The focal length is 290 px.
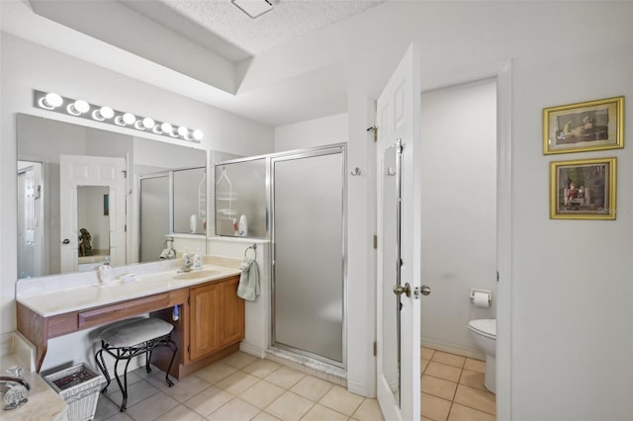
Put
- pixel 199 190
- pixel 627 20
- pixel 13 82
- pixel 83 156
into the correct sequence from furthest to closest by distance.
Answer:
pixel 199 190, pixel 83 156, pixel 13 82, pixel 627 20

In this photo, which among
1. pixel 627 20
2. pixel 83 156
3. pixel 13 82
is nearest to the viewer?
pixel 627 20

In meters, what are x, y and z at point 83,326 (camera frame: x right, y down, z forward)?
(-1.38, 0.69, 1.69)

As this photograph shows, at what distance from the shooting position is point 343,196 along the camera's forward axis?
2.23m

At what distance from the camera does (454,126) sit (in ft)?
8.69

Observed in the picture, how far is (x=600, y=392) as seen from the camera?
4.36 feet

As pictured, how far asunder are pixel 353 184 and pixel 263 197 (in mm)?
1020

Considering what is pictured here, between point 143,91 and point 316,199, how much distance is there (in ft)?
5.88

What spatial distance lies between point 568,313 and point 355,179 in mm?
1368

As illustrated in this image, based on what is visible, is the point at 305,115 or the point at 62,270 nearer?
the point at 62,270

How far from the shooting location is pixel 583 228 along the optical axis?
4.49ft

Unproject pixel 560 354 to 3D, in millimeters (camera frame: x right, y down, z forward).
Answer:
(1204, 710, 1408)

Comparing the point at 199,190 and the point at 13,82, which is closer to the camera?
the point at 13,82

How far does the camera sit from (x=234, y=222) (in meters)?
2.93

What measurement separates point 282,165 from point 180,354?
1.74m

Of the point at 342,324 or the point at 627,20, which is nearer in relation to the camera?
the point at 627,20

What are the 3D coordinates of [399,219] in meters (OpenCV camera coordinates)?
(0.46, 0.05, 1.57)

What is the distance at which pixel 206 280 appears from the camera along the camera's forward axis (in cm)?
234

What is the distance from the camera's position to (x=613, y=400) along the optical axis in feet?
4.30

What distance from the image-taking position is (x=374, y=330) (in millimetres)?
2020

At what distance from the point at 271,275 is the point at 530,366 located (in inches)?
76.2

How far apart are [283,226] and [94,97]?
5.84 ft

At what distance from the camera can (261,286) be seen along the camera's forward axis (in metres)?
2.62
